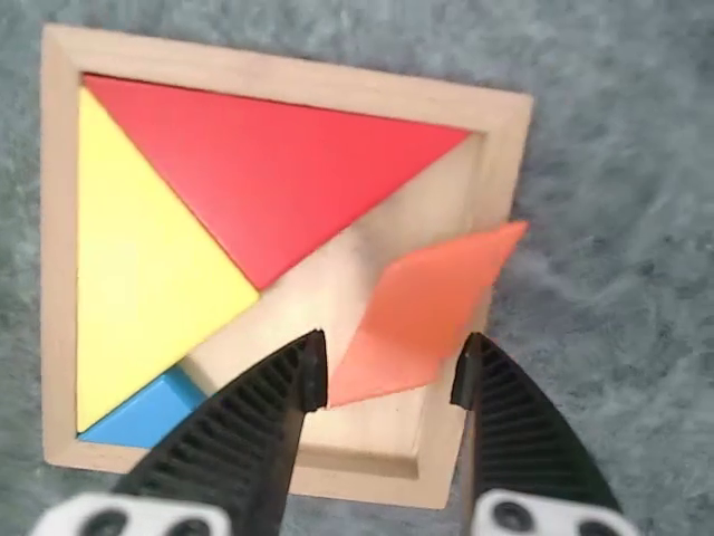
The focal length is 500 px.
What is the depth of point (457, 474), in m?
0.158
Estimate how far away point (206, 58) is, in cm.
12.2
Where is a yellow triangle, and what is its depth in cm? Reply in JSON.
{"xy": [145, 257], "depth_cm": 13.4}
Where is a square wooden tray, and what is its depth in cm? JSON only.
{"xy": [279, 74], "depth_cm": 12.3}
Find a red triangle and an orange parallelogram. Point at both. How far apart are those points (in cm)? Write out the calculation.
Red triangle: pixel (268, 166), depth: about 12.7 cm
Orange parallelogram: pixel (417, 307), depth: about 12.9 cm
Difference in the image plane: about 5.2 cm
Depth difference = 12.9 - 12.7 = 0.2 cm
Distance = sqrt(difference in the image plane^2 + depth difference^2) = sqrt(5.2^2 + 0.2^2) = 5.2 cm
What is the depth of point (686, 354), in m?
0.150
